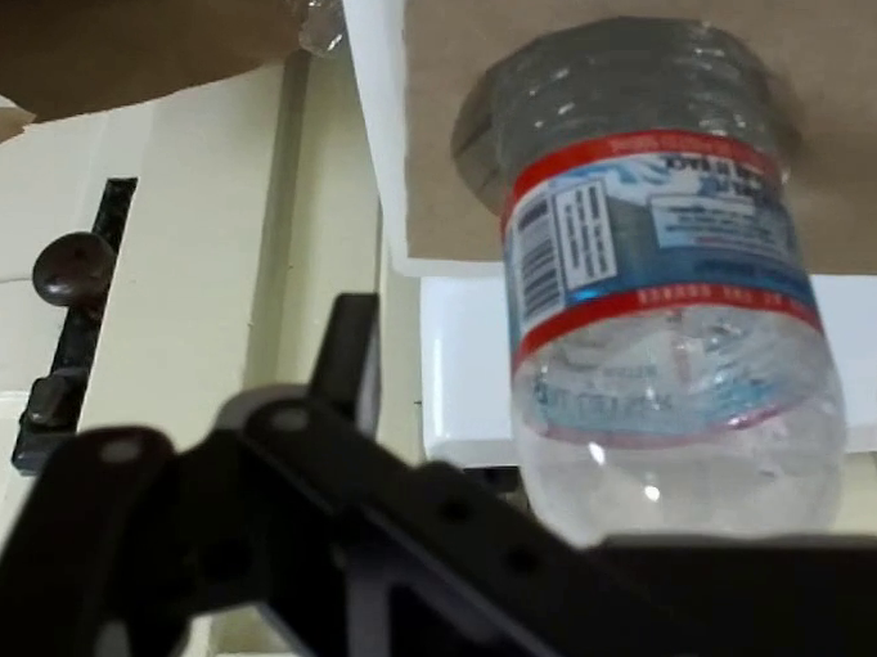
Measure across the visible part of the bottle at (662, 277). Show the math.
Physical size ≈ 5.5 cm
Edges: (508, 289), (802, 268)
Size in the image = √((802 - 508)² + (289 - 268)²) = 295 px
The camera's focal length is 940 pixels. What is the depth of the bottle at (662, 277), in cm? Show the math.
Depth = focal length × physical size / size in the image = 940 × 5.5 / 295 = 17.5 cm
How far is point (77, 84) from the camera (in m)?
0.528
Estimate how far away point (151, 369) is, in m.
0.508
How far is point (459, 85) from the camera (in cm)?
20.7
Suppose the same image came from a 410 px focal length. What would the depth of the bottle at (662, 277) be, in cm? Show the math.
Depth = focal length × physical size / size in the image = 410 × 5.5 / 295 = 7.6 cm
